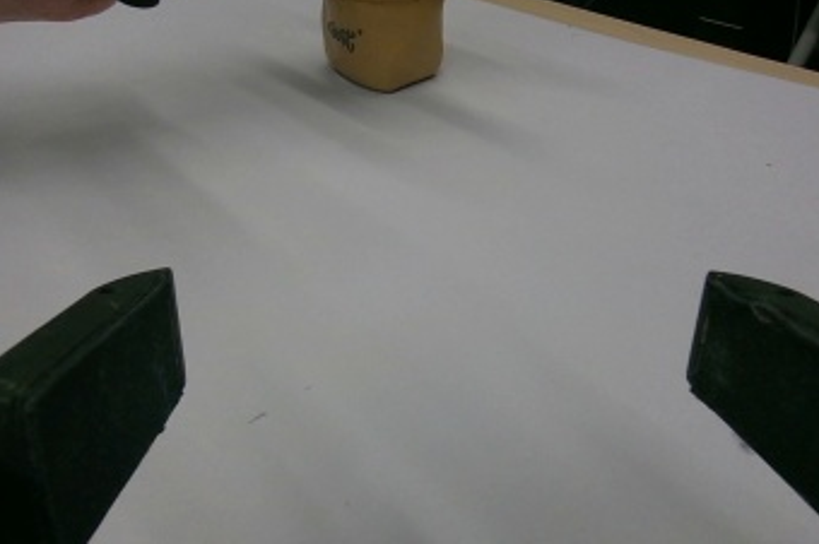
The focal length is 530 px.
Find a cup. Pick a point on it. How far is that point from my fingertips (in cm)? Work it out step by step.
Where the fingertips would meet: at (430, 285), depth ≈ 11.2 cm
Cup: at (384, 22), depth ≈ 31.1 cm
Ahead = object depth - fingertip depth = 31.1 - 11.2 = 19.9 cm
Right of the fingertips ≈ -1.2 cm
Down from the fingertips ≈ -14.4 cm
Total distance = √(ahead² + right² + down²) = √(19.9² + (-1.2)² + (-14.4)²) = 24.6 cm
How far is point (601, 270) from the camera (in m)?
0.217
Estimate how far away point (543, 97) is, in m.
0.330
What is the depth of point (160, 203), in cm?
26.0
